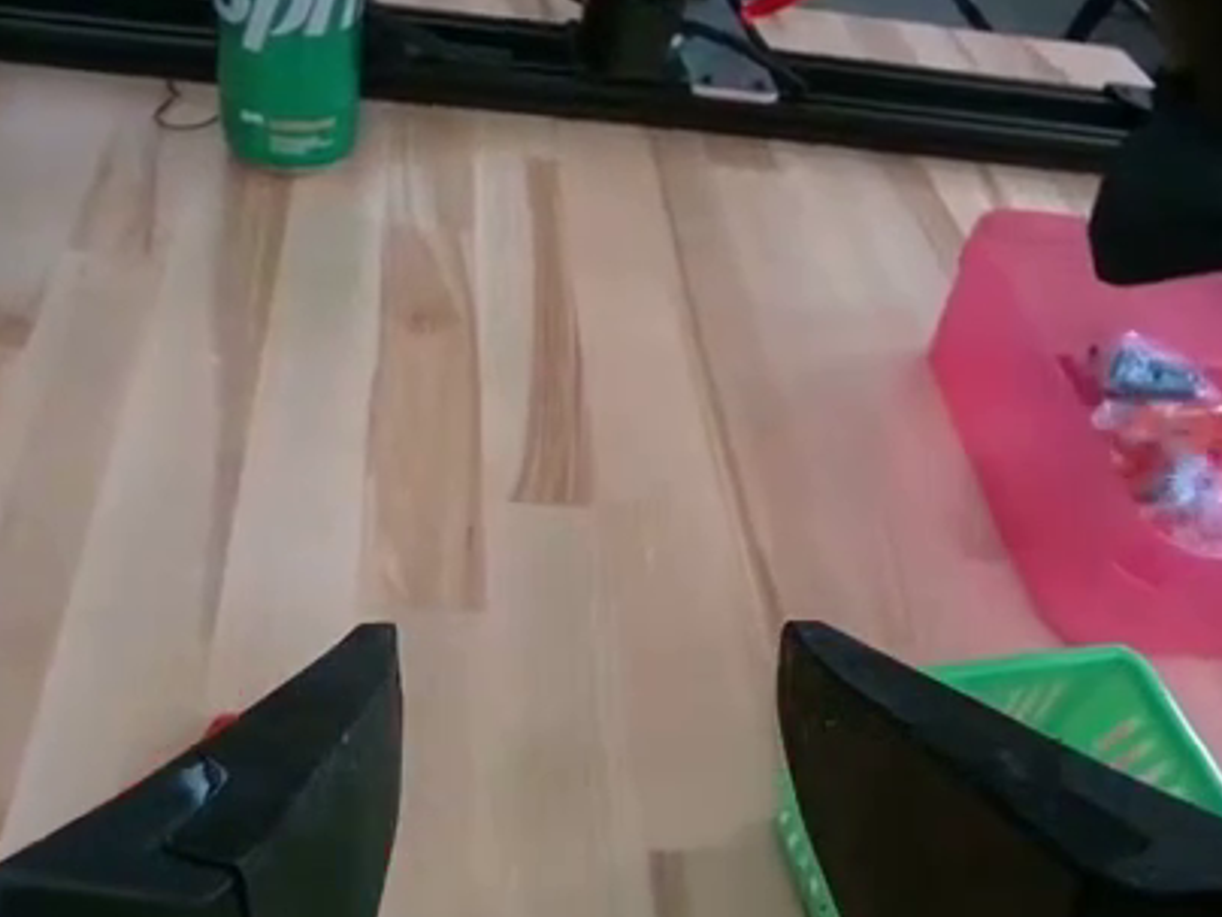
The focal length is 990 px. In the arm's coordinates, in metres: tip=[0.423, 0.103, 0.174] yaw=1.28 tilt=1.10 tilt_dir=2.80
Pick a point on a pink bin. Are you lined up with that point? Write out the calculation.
Pink bin: pixel (1166, 600)
Where the gripper would land if lowered straight down: below the image
Error right in the image ~ 0.218 m
Error up in the image ~ 0.137 m
Image right, in the arm's axes = (cos(yaw), sin(yaw)) = (cos(1.28), sin(1.28)) = (0.287, 0.958)
Image up, in the arm's axes = (-sin(yaw), cos(yaw)) = (-0.958, 0.287)
Move = error right * image right + error up * image up = 0.218 * (0.287, 0.958) + 0.137 * (-0.958, 0.287) = (-0.069, 0.248) m
Goal = tip + move = (0.423, 0.103) + (-0.069, 0.248) = (0.354, 0.351) m
Distance to move = sqrt((-0.069)**2 + 0.248**2) = 0.257 m
Lined up (within 0.02 m)? 0.257 >= 0.02, so no
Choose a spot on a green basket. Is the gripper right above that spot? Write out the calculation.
Green basket: pixel (1084, 694)
Where the gripper would land if lowered straight down: below the image
Error right in the image ~ 0.167 m
Error up in the image ~ 0.094 m
Image right, in the arm's axes = (cos(yaw), sin(yaw)) = (cos(1.28), sin(1.28)) = (0.287, 0.958)
Image up, in the arm's axes = (-sin(yaw), cos(yaw)) = (-0.958, 0.287)
Move = error right * image right + error up * image up = 0.167 * (0.287, 0.958) + 0.094 * (-0.958, 0.287) = (-0.042, 0.187) m
Goal = tip + move = (0.423, 0.103) + (-0.042, 0.187) = (0.381, 0.290) m
Distance to move = sqrt((-0.042)**2 + 0.187**2) = 0.192 m
Lined up (within 0.02 m)? 0.192 >= 0.02, so no
